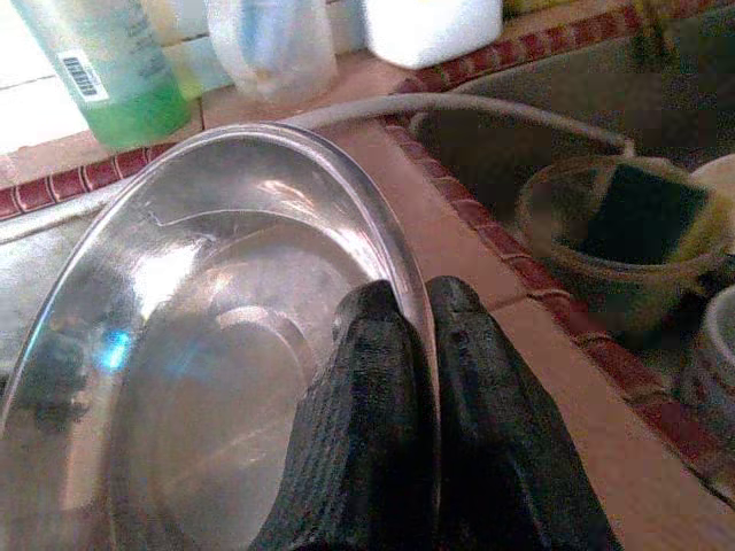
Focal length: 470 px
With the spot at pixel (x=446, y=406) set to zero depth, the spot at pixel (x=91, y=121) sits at two hundred three millimetres.
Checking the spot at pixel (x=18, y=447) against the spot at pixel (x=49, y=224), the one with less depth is the spot at pixel (x=18, y=447).
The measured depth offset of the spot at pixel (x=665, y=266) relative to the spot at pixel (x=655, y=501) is one hundred sixty-six millimetres.
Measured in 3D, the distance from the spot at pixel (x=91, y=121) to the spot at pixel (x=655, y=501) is three hundred fifteen millimetres.
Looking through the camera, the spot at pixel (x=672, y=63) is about three hundred fifty-nine millimetres away.
